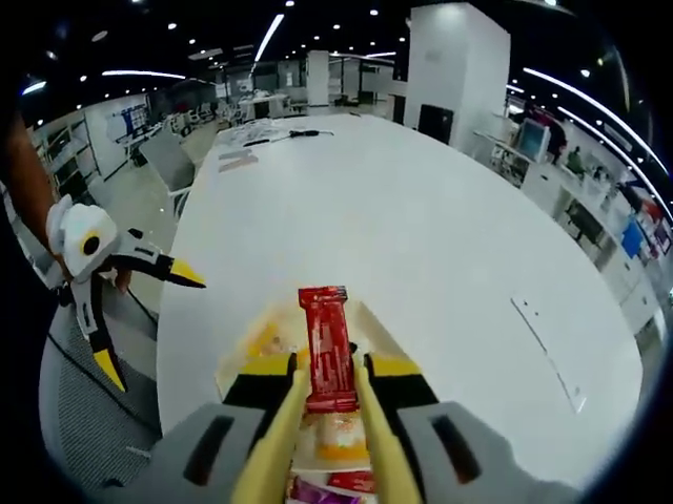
Operator: What distance separates the red snack bar at pixel (327, 348) from the camera? No need to be exact. Use a full sentence.
Robot: Along the camera's viewing axis, the red snack bar at pixel (327, 348) is 0.13 m out.
Operator: Compute the depth of the tray at pixel (244, 351) in camera coordinates. No need to be exact. Use a full sentence.
Robot: The range from the camera to the tray at pixel (244, 351) is 0.23 m.
Operator: How far do you reckon the tray at pixel (244, 351) is from the red snack bar at pixel (327, 348)? No need to be exact. Use a full sentence.
Robot: Measured point to point, the tray at pixel (244, 351) and the red snack bar at pixel (327, 348) are 0.15 m apart.
Operator: Report the depth value at pixel (292, 108). No need to be exact. Use a full sentence.
Robot: From the lens, pixel (292, 108) is about 4.58 m away.
Operator: When you look at this photo, can you tell me which of the two, pixel (434, 191) or pixel (176, 293), is positioned farther away from the camera that took it? Use a full sentence.
Robot: Between pixel (434, 191) and pixel (176, 293), the more distant from the lens is pixel (434, 191).
Operator: distance camera pixel (484, 184)
No need to be exact. Use a full sentence.
Robot: The estimated depth of pixel (484, 184) from the camera is 0.63 m.
Operator: Which lies at the greater depth: pixel (469, 127) or pixel (361, 204)? Use a full sentence.
Robot: Out of pixel (469, 127) and pixel (361, 204), the one further from the camera is pixel (469, 127).
